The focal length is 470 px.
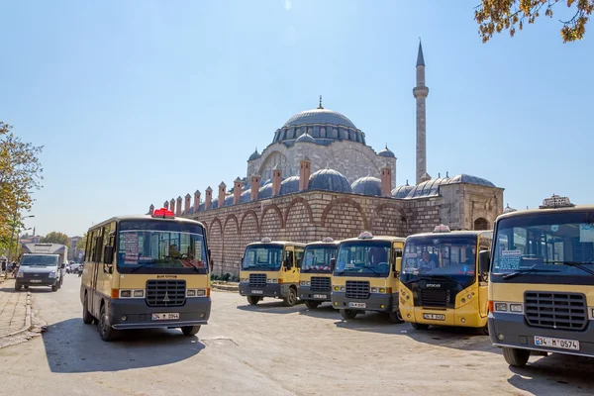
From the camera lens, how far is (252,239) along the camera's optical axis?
28391mm

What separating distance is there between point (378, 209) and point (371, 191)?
4622mm

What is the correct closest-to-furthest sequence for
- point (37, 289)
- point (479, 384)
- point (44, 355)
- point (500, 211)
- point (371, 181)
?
point (479, 384)
point (44, 355)
point (37, 289)
point (500, 211)
point (371, 181)

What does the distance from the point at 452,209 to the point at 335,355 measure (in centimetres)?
1757

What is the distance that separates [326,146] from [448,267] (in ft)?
107

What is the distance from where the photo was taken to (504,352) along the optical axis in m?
5.94

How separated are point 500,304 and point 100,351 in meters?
5.43

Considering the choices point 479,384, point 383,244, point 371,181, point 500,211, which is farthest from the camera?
point 371,181

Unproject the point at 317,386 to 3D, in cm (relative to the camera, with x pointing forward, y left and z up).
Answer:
(507, -22, -203)

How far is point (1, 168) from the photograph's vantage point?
1834 cm

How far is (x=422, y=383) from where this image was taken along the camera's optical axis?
5.24 metres

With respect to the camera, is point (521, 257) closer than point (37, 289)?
Yes

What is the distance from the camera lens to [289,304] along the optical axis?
47.9 ft

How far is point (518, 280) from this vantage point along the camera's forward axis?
5590 mm

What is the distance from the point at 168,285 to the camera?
288 inches

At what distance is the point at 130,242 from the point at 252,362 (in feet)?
8.98

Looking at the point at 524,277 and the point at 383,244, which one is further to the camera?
the point at 383,244

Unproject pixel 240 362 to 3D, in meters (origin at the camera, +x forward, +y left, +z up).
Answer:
(6.23, 0.75, -2.18)

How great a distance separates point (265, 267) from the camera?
14.4 m

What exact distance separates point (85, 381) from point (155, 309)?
2092 mm

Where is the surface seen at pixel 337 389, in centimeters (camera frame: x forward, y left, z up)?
(495, -42, -201)

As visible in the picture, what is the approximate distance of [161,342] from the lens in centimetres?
761

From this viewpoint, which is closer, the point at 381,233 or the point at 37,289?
the point at 37,289
